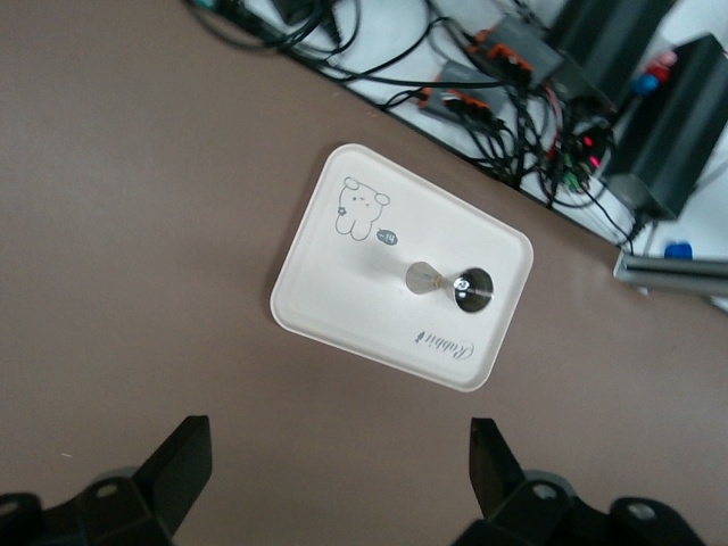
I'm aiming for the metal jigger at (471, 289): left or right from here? From what I can see, right.
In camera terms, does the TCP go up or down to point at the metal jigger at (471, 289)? Up, in the camera frame.
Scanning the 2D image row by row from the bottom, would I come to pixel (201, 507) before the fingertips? Yes.
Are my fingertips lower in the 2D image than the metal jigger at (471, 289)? Yes.
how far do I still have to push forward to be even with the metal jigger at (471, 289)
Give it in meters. 0.274 m more.
